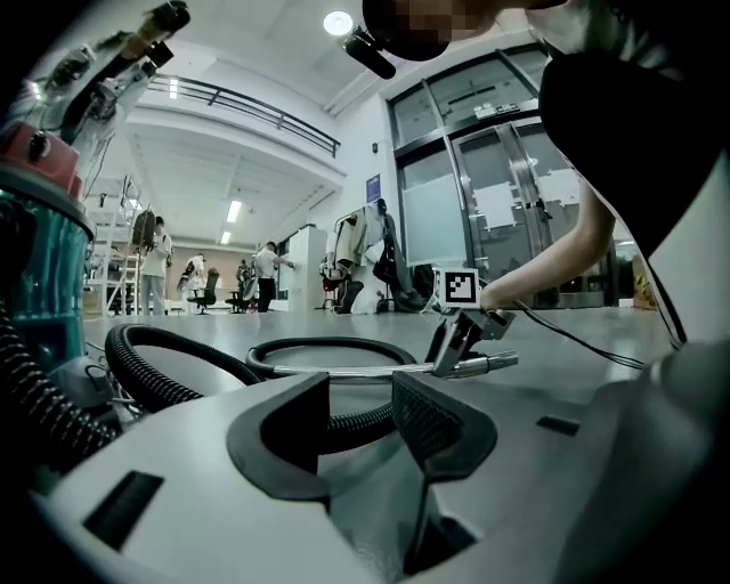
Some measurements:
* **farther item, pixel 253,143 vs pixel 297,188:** pixel 297,188
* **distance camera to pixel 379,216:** 2.19 m
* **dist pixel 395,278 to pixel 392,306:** 0.41 m
